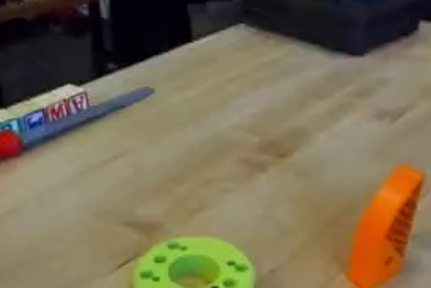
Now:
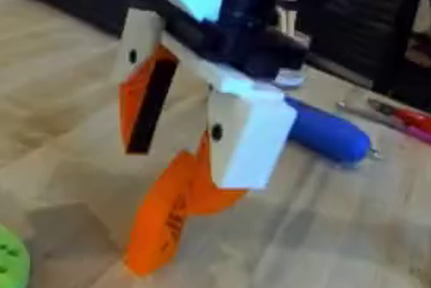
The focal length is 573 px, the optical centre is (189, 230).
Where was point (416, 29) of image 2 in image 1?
out of view
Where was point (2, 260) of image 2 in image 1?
[230, 275]
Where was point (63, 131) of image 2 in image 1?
[289, 153]
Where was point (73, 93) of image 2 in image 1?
[299, 115]
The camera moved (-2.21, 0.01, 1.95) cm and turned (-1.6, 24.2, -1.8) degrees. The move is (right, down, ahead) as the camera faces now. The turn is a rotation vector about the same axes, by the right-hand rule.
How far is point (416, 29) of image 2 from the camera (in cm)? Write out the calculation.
Match in image 1: out of view, so can't triangulate
Depth by eye ~ 191.6 cm
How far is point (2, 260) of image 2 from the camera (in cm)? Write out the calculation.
Match in image 1: (230, 275)
Lens distortion: small
With the camera's turn undone = (230, 275) rotated by (1.6, -24.2, 1.8) degrees = (-22, 258)
Parallax in x = -22 - 2 = -24 px
Pixels from centre = -22 - 189 = -211 px
Depth = (focal length * move right - pixels from centre * move ahead) / parallax = (573 * (-2.21) - (-211) * 1.95) / (-24) = (-1266.33 - (-411.45)) / (-24) = -854.88 / (-24) = 35.6 cm
